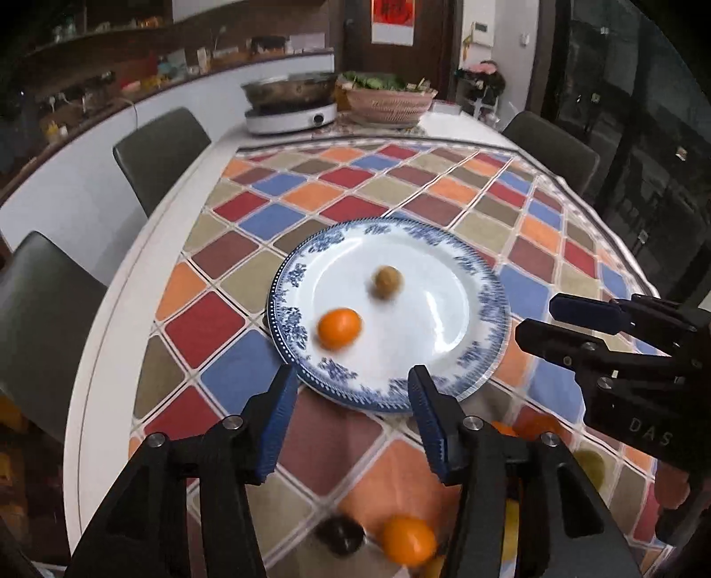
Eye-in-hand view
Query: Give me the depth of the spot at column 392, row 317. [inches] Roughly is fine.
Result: approximately 9 in
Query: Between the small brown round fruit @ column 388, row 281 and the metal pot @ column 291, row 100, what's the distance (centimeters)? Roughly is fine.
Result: approximately 56 cm
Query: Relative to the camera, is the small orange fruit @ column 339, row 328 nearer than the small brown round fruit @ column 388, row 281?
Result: yes
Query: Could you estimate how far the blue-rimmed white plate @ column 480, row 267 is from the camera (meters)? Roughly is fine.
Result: approximately 0.26 m
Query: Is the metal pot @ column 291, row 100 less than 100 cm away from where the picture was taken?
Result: yes
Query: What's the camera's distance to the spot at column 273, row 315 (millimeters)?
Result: approximately 221 mm
